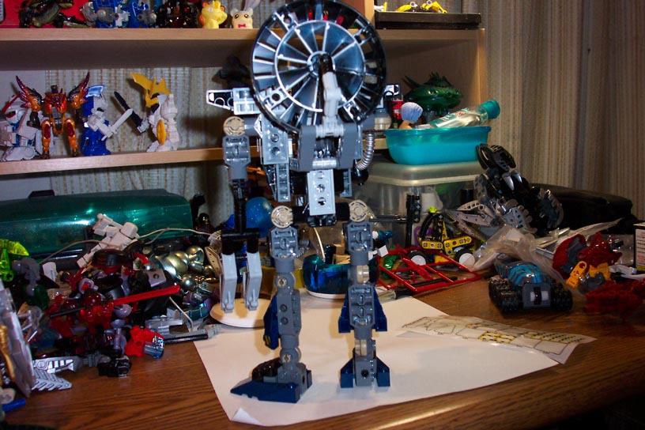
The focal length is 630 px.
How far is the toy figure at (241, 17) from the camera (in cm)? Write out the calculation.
Opposite edges: (231, 19), (253, 19)
True size ≈ 3.1 cm
Apparent size = 253 − 231 = 22 px
Depth = focal length × true size ÷ apparent size = 630 × 3.1 ÷ 22 = 88.8 cm
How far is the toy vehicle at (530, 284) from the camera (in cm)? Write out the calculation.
Opposite edges: (488, 295), (571, 292)
True size ≈ 7.6 cm
Apparent size = √((571 − 488)² + (295 − 292)²) = 83 px
Depth = focal length × true size ÷ apparent size = 630 × 7.6 ÷ 83 = 57.7 cm
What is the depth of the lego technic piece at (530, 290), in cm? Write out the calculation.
Opposite edges: (489, 295), (571, 292)
True size ≈ 7.6 cm
Apparent size = √((571 − 489)² + (295 − 292)²) = 82 px
Depth = focal length × true size ÷ apparent size = 630 × 7.6 ÷ 82 = 58.4 cm
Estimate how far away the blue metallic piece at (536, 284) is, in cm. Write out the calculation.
Opposite edges: (488, 295), (571, 292)
True size ≈ 7.6 cm
Apparent size = √((571 − 488)² + (295 − 292)²) = 83 px
Depth = focal length × true size ÷ apparent size = 630 × 7.6 ÷ 83 = 57.7 cm
